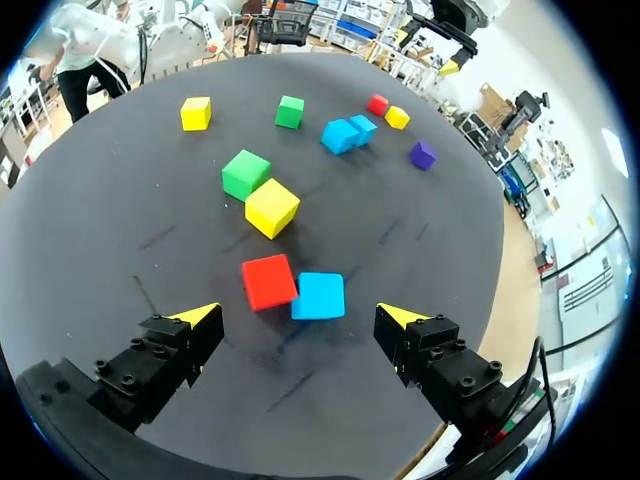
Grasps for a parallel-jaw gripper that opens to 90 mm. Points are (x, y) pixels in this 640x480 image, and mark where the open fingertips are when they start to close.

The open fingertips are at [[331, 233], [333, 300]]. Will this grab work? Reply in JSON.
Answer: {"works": false, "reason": "finger_hits_object"}

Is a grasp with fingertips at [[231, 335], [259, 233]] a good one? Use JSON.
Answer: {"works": false, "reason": "slips"}

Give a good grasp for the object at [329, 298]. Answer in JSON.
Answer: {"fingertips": [[282, 332], [295, 254]]}

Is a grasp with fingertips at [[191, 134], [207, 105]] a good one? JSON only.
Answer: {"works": true}

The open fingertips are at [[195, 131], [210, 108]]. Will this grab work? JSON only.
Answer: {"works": true}

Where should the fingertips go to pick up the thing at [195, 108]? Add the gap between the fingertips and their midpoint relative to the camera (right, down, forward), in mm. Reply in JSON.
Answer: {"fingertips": [[177, 120], [218, 117]], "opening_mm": 54, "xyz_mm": [-133, -140, 205]}

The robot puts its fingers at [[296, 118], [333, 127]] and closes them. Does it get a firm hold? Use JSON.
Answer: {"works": false, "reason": "finger_hits_object"}

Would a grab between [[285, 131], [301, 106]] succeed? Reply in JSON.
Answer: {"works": true}

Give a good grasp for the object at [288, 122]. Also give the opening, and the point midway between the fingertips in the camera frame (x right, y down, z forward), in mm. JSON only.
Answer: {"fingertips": [[269, 112], [307, 120]], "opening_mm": 50, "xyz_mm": [-23, -151, 242]}

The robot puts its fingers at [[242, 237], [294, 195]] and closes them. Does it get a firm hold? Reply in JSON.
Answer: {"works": true}

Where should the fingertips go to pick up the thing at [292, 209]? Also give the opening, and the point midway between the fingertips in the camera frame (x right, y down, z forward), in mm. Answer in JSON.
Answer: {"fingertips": [[240, 240], [296, 193]], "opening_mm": 67, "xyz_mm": [-30, -15, 174]}

